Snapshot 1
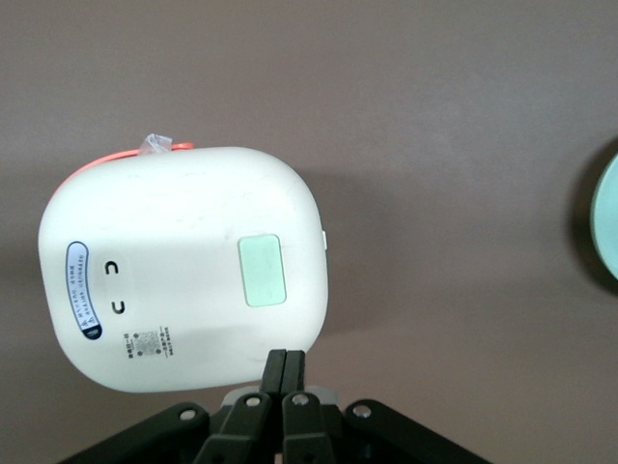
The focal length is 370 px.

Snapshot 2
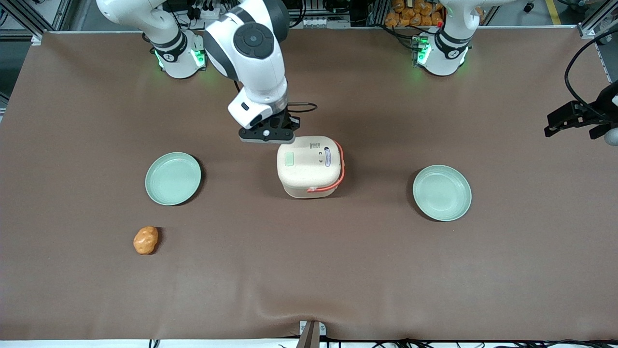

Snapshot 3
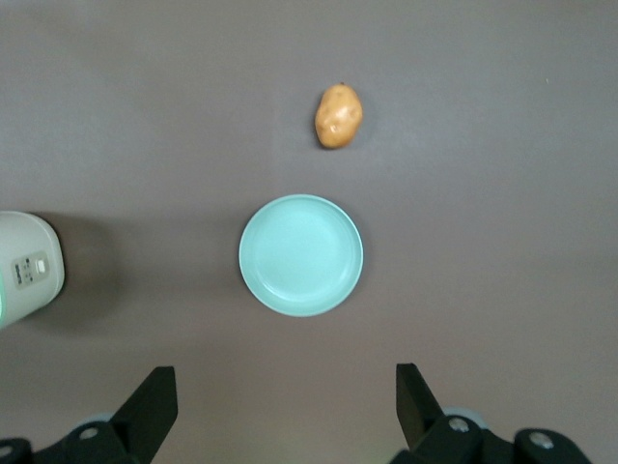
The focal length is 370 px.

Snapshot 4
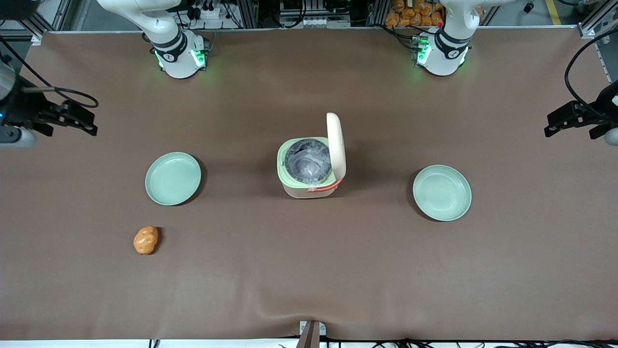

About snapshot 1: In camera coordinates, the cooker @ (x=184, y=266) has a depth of 23.2 cm.
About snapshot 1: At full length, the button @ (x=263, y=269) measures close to 4.5 cm.
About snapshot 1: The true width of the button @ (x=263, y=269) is 2.6 cm.
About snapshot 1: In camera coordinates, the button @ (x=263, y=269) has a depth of 23.3 cm.
